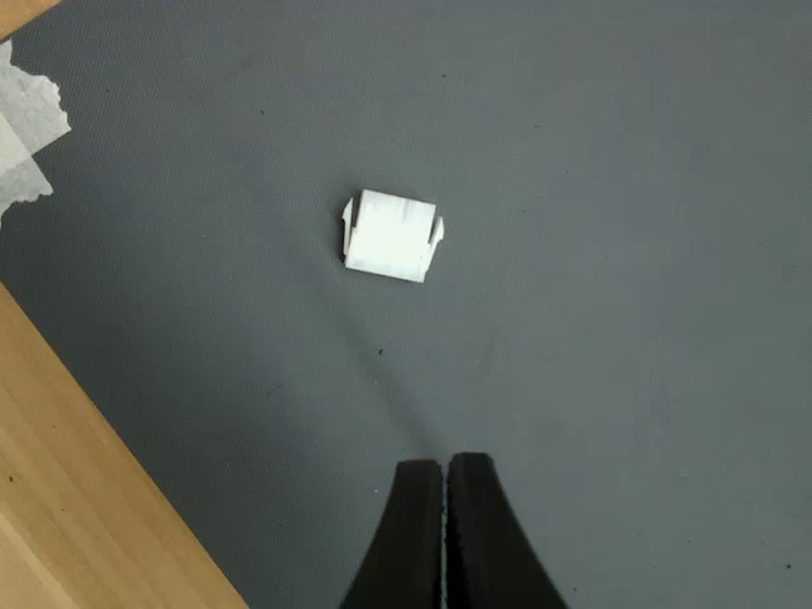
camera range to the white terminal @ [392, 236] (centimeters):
23.3
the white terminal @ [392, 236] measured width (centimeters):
2.9
